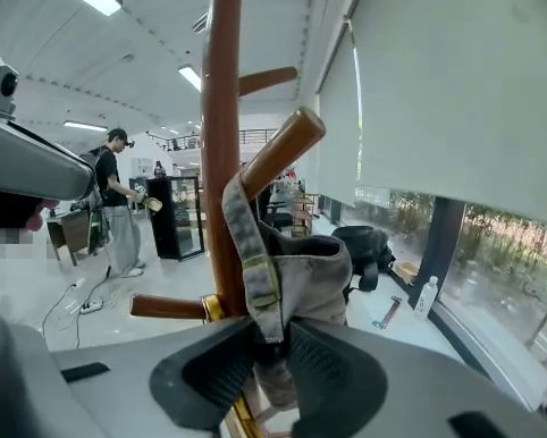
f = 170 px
Query: Where in the image do you see any bag, and how far from the camera (in mm)?
Result: 300,272, 103 millimeters
Query: When you look at this photo, can you tell me which of the two, the surface at 152,277 or the surface at 282,271, is positioned farther away from the camera that took it?
Result: The surface at 152,277
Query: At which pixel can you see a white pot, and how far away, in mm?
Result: Not found
Query: Can you tell how far the surface at 280,352 is from the camera in mm?
Result: Roughly 93 millimeters
